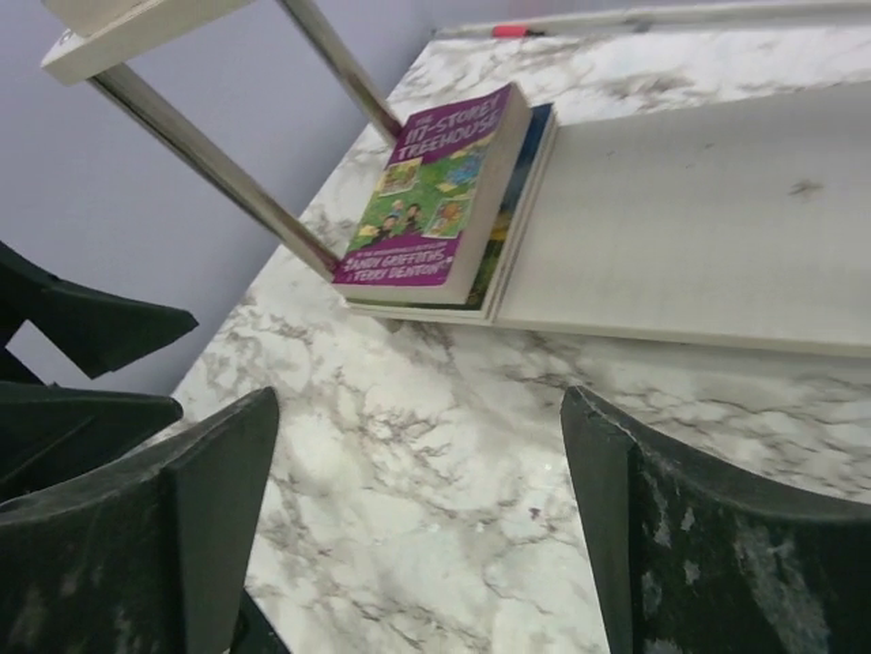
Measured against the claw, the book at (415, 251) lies left.
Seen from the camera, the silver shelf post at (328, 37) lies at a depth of 44.3 centimeters.
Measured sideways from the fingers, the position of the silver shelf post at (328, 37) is 8.5 centimeters left.
